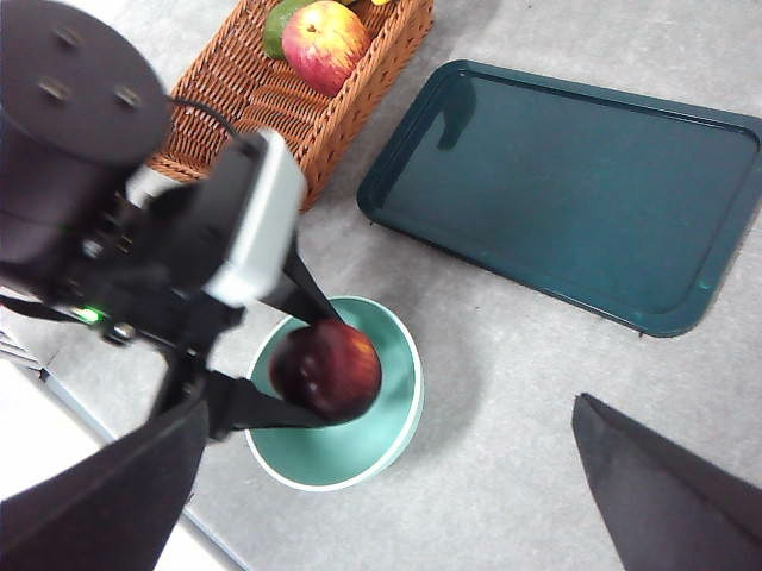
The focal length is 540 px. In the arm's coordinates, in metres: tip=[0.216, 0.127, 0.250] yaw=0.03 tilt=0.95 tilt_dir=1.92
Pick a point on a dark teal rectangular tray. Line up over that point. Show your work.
Dark teal rectangular tray: pixel (607, 199)
Going straight down, the gripper lands at: (545, 520)
Offset right in the picture ~ 0.069 m
Offset up in the picture ~ 0.198 m
Picture right, in the arm's axes = (cos(yaw), sin(yaw)) = (cos(0.03), sin(0.03)) = (1.000, 0.030)
Picture up, in the arm's axes = (-sin(yaw), cos(yaw)) = (-0.030, 1.000)
Move = offset right * picture right + offset up * picture up = 0.069 * (1.000, 0.030) + 0.198 * (-0.030, 1.000) = (0.063, 0.200) m
New position = tip + move = (0.216, 0.127) + (0.063, 0.200) = (0.279, 0.327) m
Distance to move = sqrt(0.063**2 + 0.200**2) = 0.210 m
Already lined up (within 0.02 m)? 0.210 >= 0.02, so no
